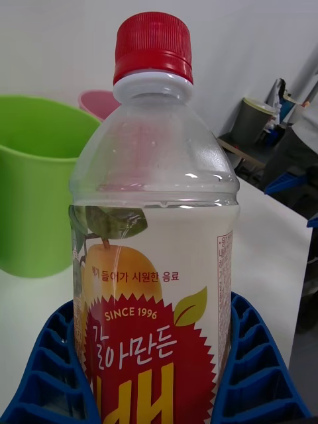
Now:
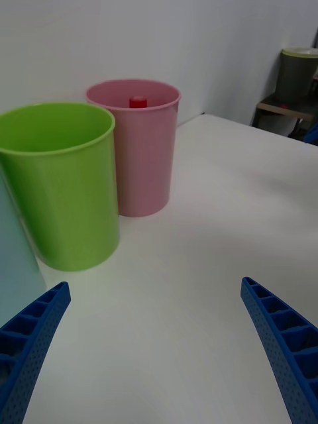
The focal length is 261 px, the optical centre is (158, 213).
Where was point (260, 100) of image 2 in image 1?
[218, 135]
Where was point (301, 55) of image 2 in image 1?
[257, 107]
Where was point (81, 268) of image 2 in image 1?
[38, 276]
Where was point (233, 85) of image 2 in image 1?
[200, 118]
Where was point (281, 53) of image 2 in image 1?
[242, 101]
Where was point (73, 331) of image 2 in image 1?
[22, 345]
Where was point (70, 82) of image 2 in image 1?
[60, 79]
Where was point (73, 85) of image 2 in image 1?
[62, 82]
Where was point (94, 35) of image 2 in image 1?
[95, 41]
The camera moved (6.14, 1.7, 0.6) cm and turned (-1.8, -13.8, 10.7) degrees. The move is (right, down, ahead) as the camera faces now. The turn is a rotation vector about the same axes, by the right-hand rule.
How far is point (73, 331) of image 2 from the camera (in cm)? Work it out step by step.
In image 1: (22, 345)
Lens distortion: small
Without the rotation = (22, 345) rotated by (1.8, 13.8, -10.7) degrees = (118, 340)
Shift in x = 118 - 73 = 45 px
Pixels from centre = 118 - 158 = -40 px
Depth = (focal length * move right - pixels from centre * move ahead) / shift = (261 * 6.14 - (-40) * 0.6) / 45 = (1602.54 - (-24)) / 45 = 1626.54 / 45 = 36.1 cm
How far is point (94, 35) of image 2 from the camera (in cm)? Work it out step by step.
In image 1: (95, 41)
Lens distortion: small
Without the rotation = (95, 41) rotated by (1.8, 13.8, -10.7) degrees = (127, 45)
Shift in x = 127 - 94 = 33 px
Pixels from centre = 127 - 158 = -31 px
Depth = (focal length * move right - pixels from centre * move ahead) / shift = (261 * 6.14 - (-31) * 0.6) / 33 = (1602.54 - (-18.6)) / 33 = 1621.14 / 33 = 49.1 cm
